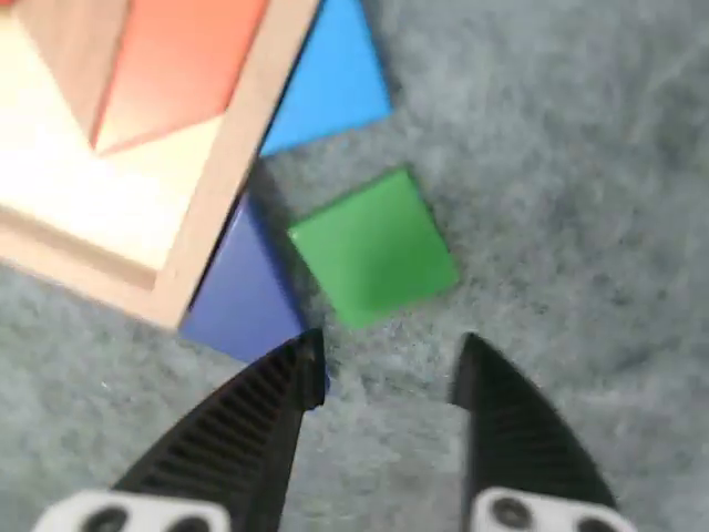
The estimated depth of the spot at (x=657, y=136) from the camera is 13.2 cm.
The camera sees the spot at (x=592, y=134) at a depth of 13.1 cm.
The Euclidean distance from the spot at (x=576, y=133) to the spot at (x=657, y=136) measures 2.1 cm.
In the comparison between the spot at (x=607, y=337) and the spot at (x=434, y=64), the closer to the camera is the spot at (x=434, y=64).
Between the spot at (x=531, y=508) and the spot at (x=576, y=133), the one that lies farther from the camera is the spot at (x=576, y=133).
